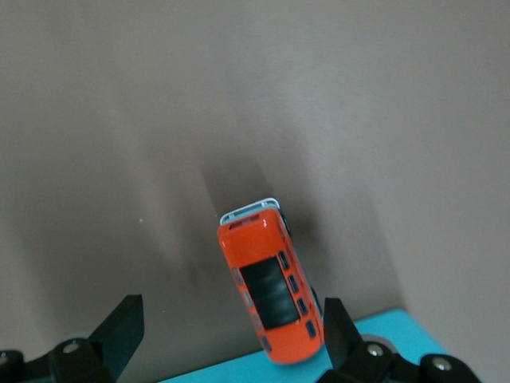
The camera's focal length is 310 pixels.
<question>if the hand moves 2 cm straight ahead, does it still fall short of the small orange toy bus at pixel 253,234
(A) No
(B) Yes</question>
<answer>B</answer>
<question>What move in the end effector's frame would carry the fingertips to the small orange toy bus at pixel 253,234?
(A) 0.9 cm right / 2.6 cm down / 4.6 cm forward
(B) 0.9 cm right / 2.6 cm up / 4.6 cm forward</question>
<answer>B</answer>
